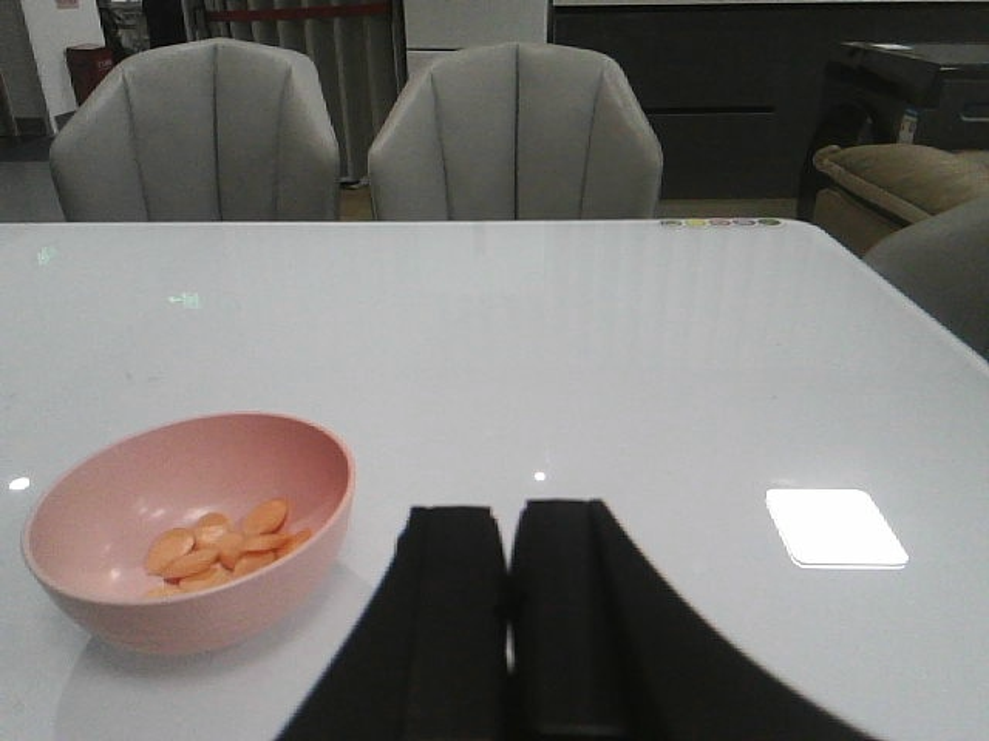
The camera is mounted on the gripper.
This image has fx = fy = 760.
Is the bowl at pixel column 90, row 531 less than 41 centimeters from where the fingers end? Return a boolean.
true
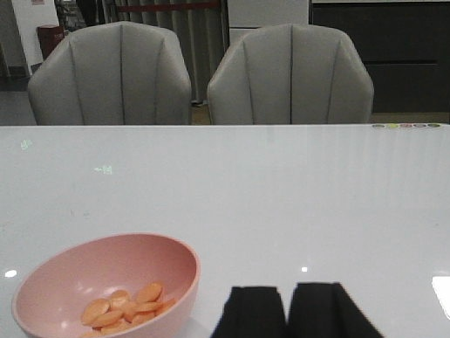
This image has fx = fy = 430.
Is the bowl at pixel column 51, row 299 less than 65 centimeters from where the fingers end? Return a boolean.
true
